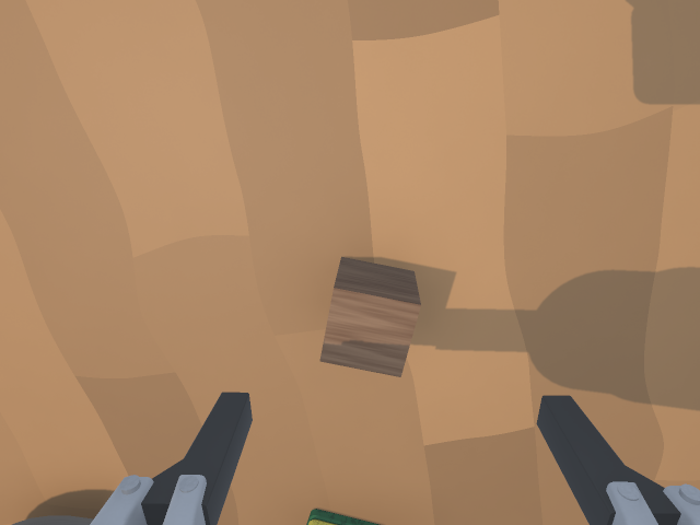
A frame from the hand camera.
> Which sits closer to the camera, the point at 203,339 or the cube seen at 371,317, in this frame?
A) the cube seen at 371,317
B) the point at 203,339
A
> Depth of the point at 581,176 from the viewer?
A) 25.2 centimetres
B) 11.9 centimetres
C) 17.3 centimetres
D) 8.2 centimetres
C
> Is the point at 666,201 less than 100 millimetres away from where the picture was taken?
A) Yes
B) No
B
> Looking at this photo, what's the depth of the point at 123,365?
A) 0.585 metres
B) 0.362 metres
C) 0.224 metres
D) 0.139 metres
C
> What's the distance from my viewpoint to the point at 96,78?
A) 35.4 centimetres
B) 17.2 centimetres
B
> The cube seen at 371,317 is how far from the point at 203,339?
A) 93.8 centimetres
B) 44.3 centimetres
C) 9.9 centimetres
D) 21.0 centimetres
C
